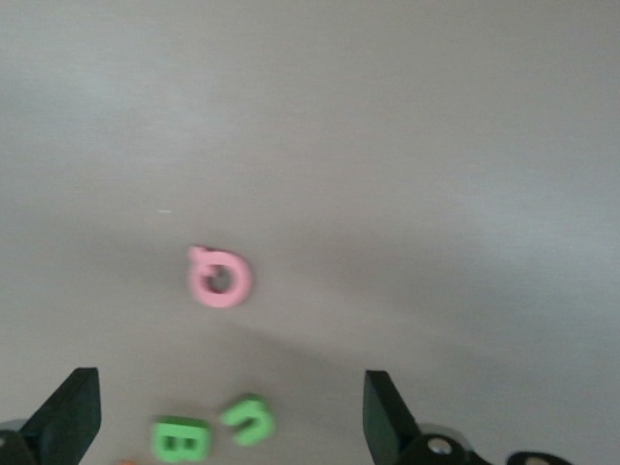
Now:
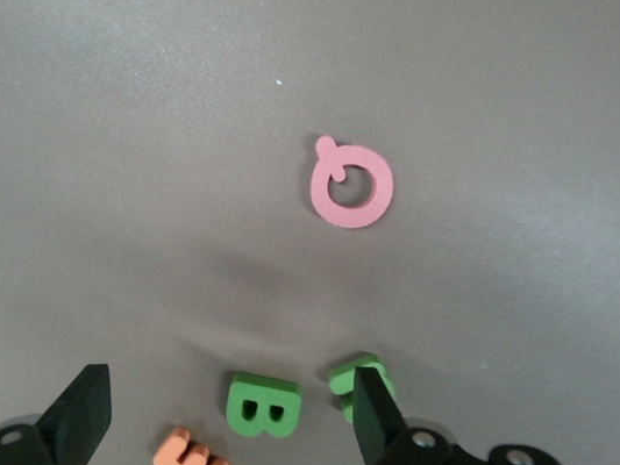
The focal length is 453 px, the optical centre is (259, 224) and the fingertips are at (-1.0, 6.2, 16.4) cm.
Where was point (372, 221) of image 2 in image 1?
[236, 303]
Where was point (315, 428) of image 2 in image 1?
[220, 453]
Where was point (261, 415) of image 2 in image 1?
[180, 447]
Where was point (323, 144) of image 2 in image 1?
[197, 253]
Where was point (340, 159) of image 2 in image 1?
[209, 263]
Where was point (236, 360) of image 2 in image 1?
[156, 406]
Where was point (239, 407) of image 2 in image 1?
[162, 442]
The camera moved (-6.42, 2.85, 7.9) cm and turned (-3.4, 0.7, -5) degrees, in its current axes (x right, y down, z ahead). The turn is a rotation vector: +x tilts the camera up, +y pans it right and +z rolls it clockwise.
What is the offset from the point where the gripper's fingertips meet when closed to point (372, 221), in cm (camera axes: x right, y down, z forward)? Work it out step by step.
In image 1: (236, 303)
Lens distortion: small
With the camera's turn undone = (236, 303) rotated by (3.4, -0.7, 5) degrees = (225, 273)
Disparity in x = 225 − 372 = -147 px
Pixels from centre = 225 − 259 = -34 px
Depth = (focal length × move right − pixels from centre × move ahead) / disparity = (453 × (-6.42) − (-34) × 7.9) / (-147) = (-2908.26 − (-268.6)) / (-147) = -2639.66 / (-147) = 18.0 cm
Right of the camera = (x − centre x) × depth / focal length = (372 − 259) × 18.0 / 453 = 4.5 cm
Down from the camera = (y − centre y) × depth / focal length = (221 − 224) × 18.0 / 453 = -0.1 cm
Offset = (right, down, depth) − fingertips = (4.5, -0.1, 18.0) − (-1.0, 6.2, 16.4) = (5.5, -6.3, 1.6) cm
Between the fingers? no
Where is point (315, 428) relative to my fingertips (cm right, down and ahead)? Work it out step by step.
In image 1: (220, 453)
Lens distortion: small
With the camera's turn undone = (220, 453) rotated by (3.4, -0.7, 5) degrees = (197, 416)
Disparity in x = 197 − 315 = -118 px
Pixels from centre = 197 − 259 = -62 px
Depth = (focal length × move right − pixels from centre × move ahead) / disparity = (453 × (-6.42) − (-62) × 7.9) / (-118) = (-2908.26 − (-489.8)) / (-118) = -2418.46 / (-118) = 20.5 cm
Right of the camera = (x − centre x) × depth / focal length = (315 − 259) × 20.5 / 453 = 2.5 cm
Down from the camera = (y − centre y) × depth / focal length = (428 − 224) × 20.5 / 453 = 9.2 cm
Offset = (right, down, depth) − fingertips = (2.5, 9.2, 20.5) − (-1.0, 6.2, 16.4) = (3.5, 3.0, 4.1) cm
Between the fingers? no
